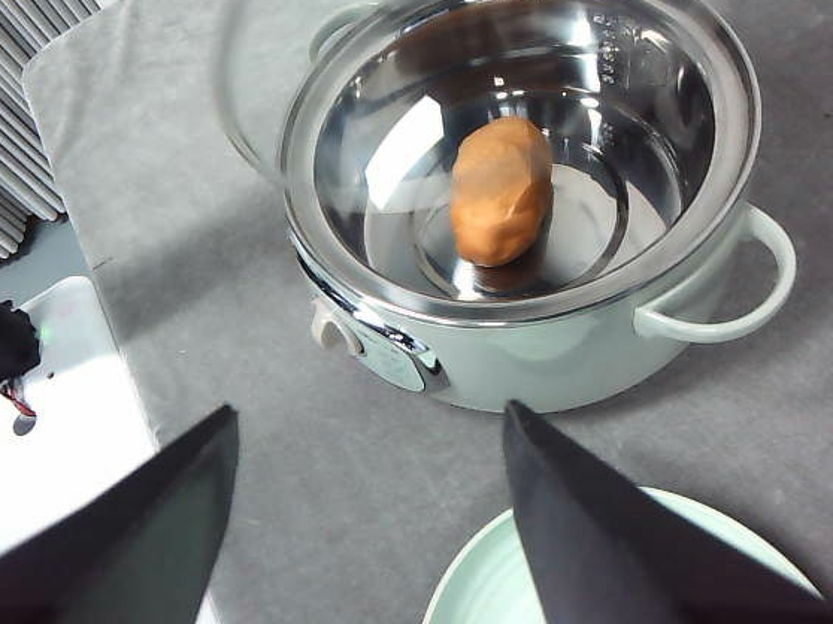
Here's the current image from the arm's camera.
### Grasp planning: width of the orange-brown potato, in millimetres?
56

### Guess the length of the orange-brown potato. Measure in millimetres.
83

### Distance of the orange-brown potato from the lens, in millimetres?
369

### What's the camera's distance to the pale mint-green plate, in millimetres?
352

